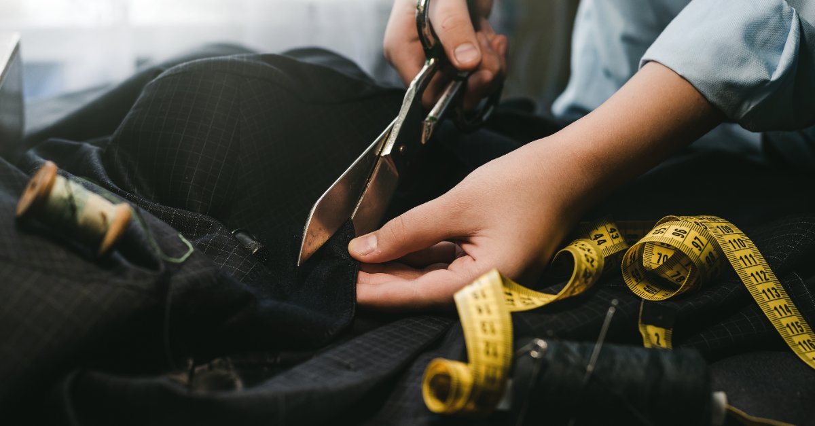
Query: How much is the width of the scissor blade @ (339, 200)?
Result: 18 millimetres
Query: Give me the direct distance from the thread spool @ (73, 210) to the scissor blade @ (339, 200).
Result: 137 millimetres
